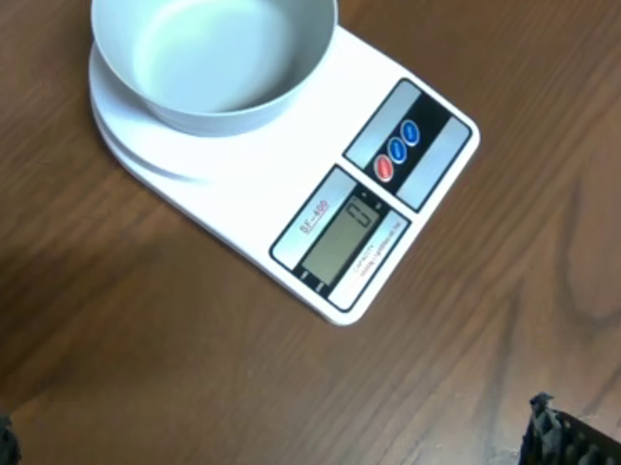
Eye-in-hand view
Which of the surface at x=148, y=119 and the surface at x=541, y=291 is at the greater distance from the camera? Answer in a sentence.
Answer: The more distant is the surface at x=541, y=291.
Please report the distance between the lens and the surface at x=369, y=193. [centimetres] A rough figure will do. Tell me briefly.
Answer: Depth: 32 centimetres.
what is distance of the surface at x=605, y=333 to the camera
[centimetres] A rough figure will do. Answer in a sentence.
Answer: The depth is 33 centimetres.
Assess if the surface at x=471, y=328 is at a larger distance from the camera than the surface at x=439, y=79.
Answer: no
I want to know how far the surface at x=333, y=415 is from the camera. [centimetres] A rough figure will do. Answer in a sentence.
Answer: The depth is 29 centimetres.
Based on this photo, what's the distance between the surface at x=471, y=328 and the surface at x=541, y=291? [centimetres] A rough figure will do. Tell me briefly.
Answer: Best guess: 5 centimetres.
